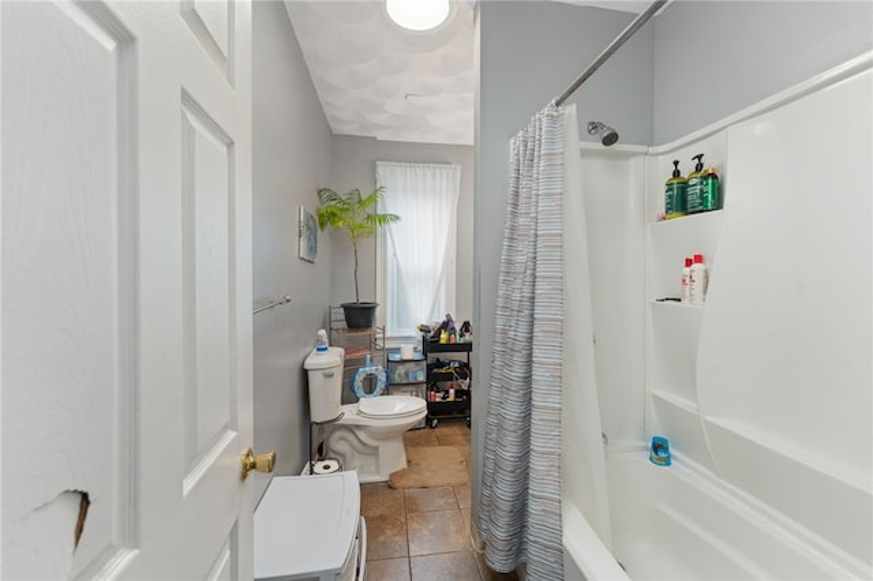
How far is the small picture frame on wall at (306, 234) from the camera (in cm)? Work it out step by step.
Opposite edges: (308, 210), (308, 262)
Actual size: about 33.0 cm
Size in the image = 262 - 210 = 52 px
Focal length: about 350 px
Depth = focal length * actual size / size in the image = 350 * 33.0 / 52 = 222.1 cm
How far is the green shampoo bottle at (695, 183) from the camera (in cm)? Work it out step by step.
Opposite edges: (696, 154), (694, 213)
Actual size: about 24.5 cm
Size in the image = sqrt((696 - 694)^2 + (213 - 154)^2) = 59 px
Depth = focal length * actual size / size in the image = 350 * 24.5 / 59 = 145.3 cm
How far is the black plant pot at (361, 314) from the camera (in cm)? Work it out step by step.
Opposite edges: (340, 305), (377, 305)
Actual size: about 30.2 cm
Size in the image = 377 - 340 = 37 px
Depth = focal length * actual size / size in the image = 350 * 30.2 / 37 = 285.7 cm
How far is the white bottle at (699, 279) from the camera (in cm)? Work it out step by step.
Opposite edges: (699, 253), (697, 304)
Actual size: about 21.0 cm
Size in the image = sqrt((699 - 697)^2 + (304 - 253)^2) = 51 px
Depth = focal length * actual size / size in the image = 350 * 21.0 / 51 = 144.1 cm
